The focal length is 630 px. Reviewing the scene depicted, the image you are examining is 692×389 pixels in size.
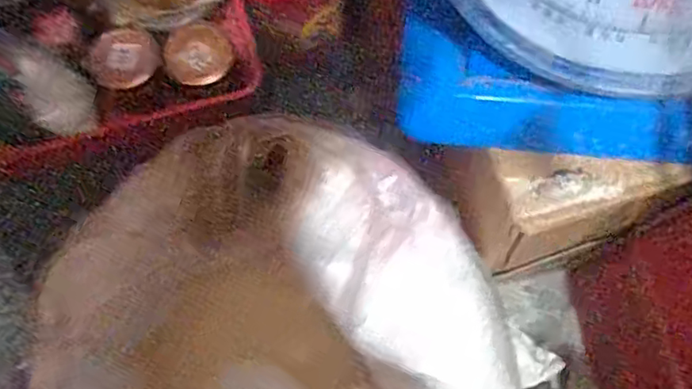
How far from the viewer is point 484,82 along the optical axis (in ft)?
0.997

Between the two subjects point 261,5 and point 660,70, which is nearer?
point 660,70

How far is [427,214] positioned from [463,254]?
0.034 meters

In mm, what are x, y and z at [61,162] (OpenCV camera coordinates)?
(-270, -30, 603)

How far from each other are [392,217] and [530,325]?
0.317m

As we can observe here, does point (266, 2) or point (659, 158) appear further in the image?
point (266, 2)

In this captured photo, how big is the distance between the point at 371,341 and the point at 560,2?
22.4 centimetres

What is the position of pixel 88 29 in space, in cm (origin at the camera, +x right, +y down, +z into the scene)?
(-22.0, -14.1, 54.3)

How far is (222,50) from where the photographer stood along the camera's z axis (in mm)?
541

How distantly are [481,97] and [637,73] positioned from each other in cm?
6.8

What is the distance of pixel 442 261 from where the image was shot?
0.377 meters

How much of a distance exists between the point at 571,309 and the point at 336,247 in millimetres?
326

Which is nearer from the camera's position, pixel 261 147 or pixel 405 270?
pixel 405 270

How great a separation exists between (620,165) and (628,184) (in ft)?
0.033

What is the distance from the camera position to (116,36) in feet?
1.803

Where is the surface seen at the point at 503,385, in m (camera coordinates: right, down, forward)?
(0.096, 0.116, 0.385)

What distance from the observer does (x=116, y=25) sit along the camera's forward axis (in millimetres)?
541

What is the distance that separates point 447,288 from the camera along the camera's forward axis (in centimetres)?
37.8

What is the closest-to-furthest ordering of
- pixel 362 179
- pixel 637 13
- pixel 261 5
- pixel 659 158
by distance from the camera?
pixel 637 13 < pixel 659 158 < pixel 362 179 < pixel 261 5

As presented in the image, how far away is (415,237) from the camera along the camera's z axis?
37.2 cm

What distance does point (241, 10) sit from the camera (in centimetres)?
53.6

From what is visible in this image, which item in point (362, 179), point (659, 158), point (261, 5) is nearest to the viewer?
point (659, 158)

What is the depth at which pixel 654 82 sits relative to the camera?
280 millimetres
